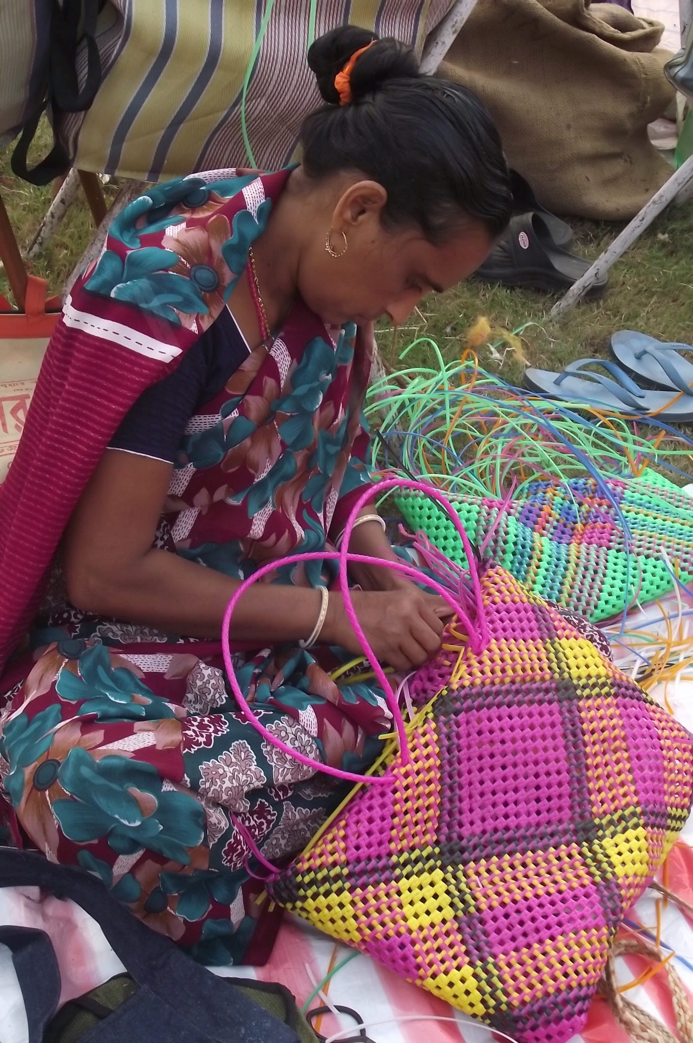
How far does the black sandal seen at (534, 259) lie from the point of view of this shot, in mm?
2101 mm
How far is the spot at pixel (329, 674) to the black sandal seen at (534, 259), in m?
1.13 m
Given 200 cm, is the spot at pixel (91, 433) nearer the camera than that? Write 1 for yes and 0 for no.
1
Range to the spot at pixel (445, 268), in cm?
103 cm
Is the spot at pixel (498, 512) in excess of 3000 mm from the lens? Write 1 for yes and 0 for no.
0
